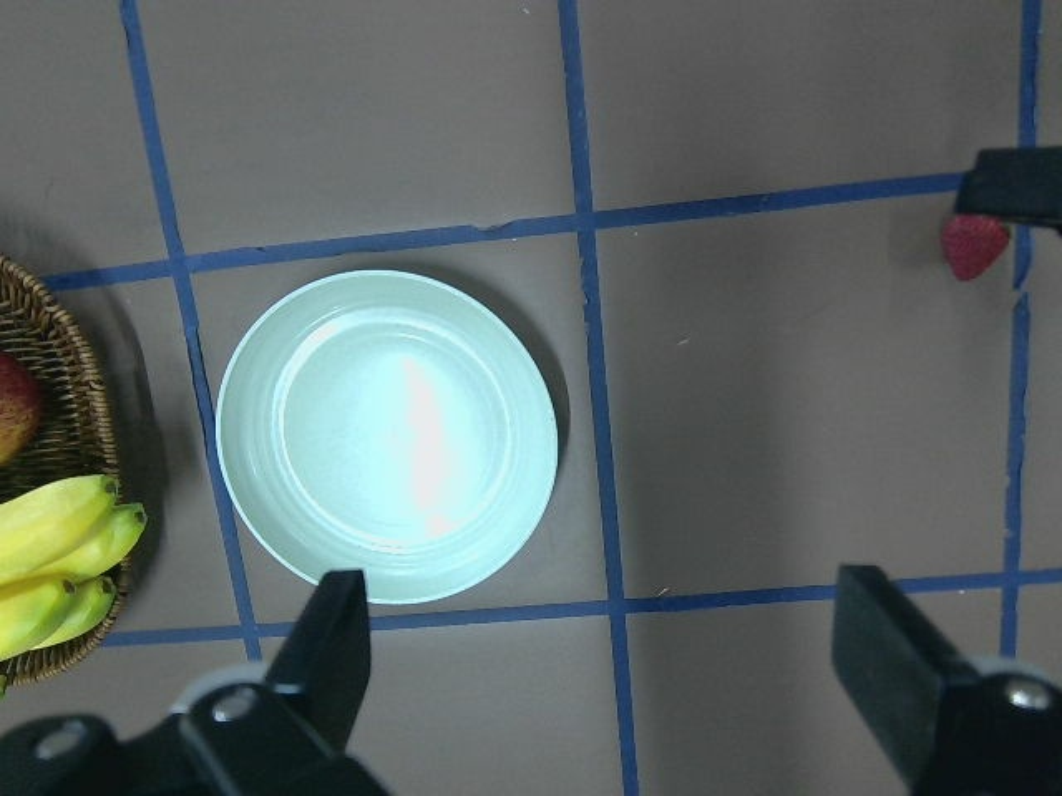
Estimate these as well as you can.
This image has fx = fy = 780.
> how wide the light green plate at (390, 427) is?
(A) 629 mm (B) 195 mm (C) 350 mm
(B)
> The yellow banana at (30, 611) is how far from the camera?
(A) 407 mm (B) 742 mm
(A)
